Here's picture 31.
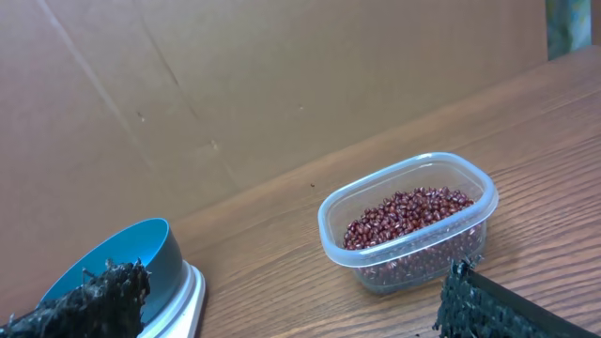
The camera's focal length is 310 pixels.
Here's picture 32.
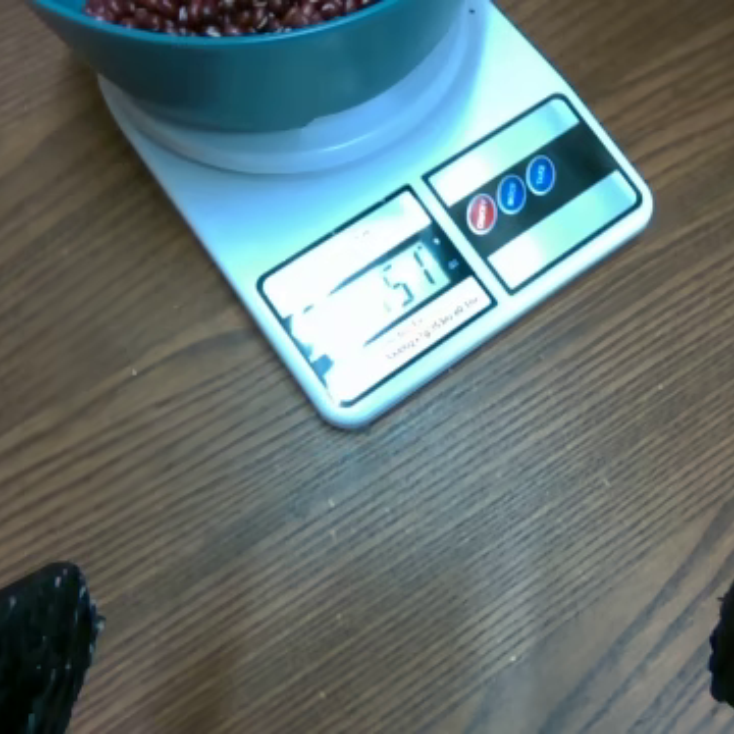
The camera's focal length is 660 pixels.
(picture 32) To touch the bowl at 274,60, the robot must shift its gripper 3.7cm left, 6.9cm up and 12.0cm forward.
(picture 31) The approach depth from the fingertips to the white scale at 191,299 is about 19.7cm.
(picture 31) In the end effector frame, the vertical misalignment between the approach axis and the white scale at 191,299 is 22.9cm down.
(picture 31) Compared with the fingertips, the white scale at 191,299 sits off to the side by 13.2cm left.
